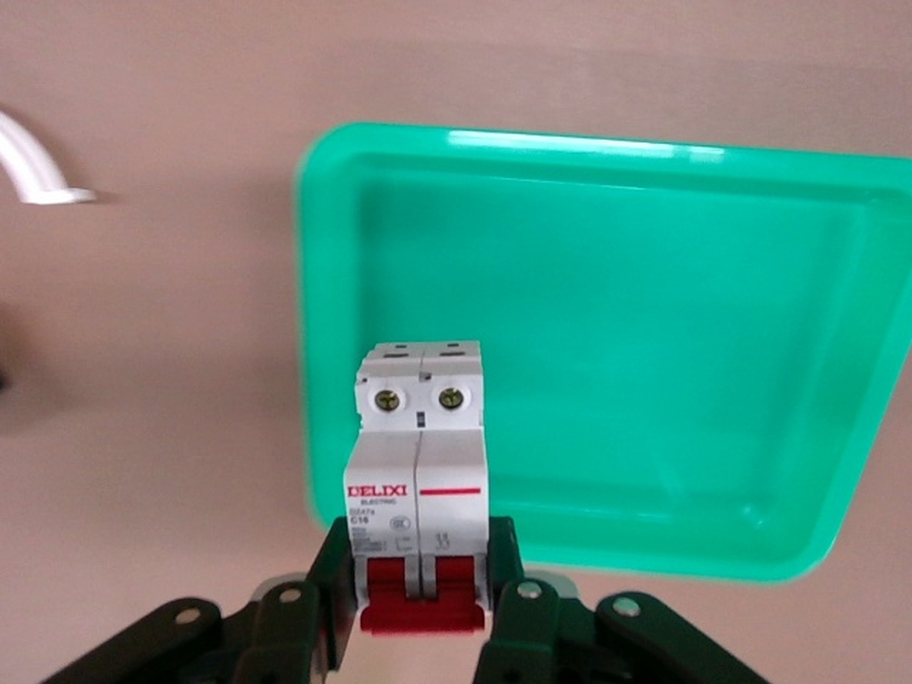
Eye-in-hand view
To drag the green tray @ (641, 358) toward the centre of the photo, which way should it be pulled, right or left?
left
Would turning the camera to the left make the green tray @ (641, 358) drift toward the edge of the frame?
yes
